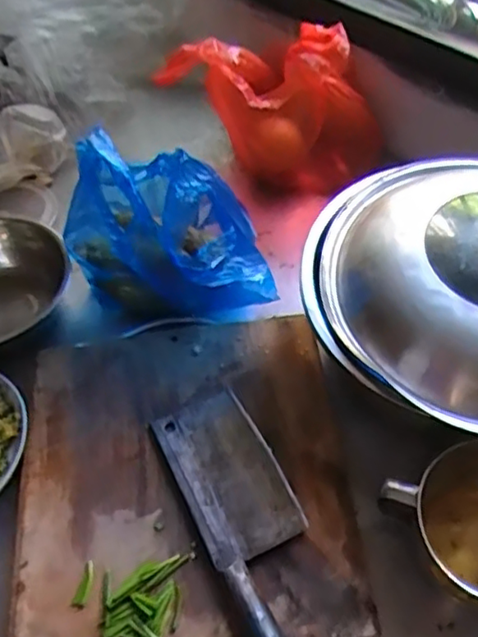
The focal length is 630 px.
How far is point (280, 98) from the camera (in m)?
0.784
